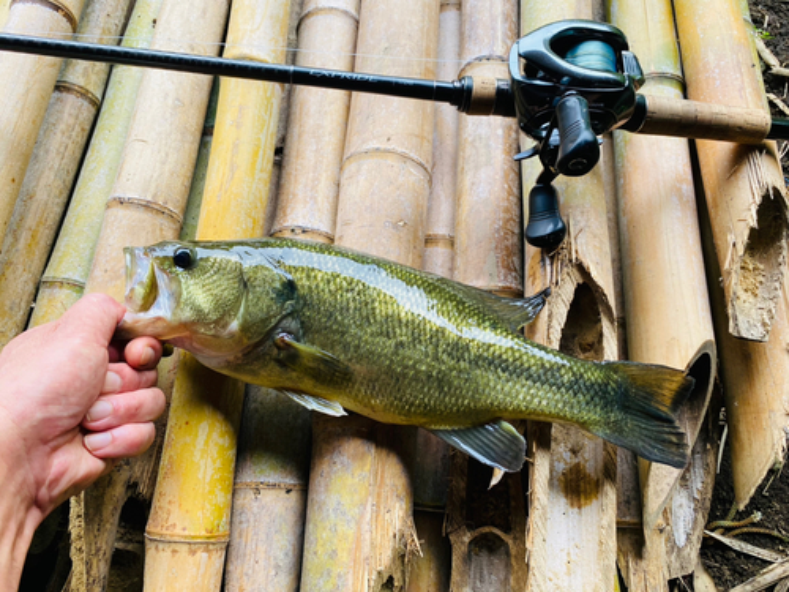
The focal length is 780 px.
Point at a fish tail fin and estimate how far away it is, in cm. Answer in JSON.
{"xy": [649, 412], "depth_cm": 43.0}
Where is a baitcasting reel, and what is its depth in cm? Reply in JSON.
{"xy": [568, 106], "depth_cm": 43.5}
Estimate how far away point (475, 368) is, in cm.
43.4
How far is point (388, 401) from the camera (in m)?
0.43
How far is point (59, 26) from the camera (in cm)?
58.9
